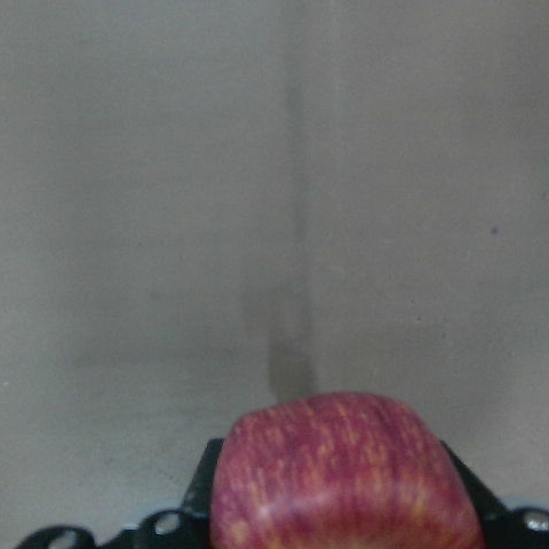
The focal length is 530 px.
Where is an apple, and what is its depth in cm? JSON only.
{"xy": [332, 469], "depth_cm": 10.3}
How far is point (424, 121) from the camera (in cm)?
16.7
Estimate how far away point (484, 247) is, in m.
0.169
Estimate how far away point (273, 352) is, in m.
0.175
